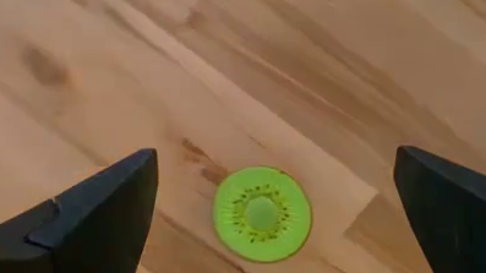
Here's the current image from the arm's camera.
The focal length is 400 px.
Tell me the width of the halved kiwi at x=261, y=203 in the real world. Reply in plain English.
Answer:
The width across the halved kiwi at x=261, y=203 works out to 4.9cm.
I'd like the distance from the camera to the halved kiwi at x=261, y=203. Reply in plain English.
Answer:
The depth of the halved kiwi at x=261, y=203 is 19.9cm.
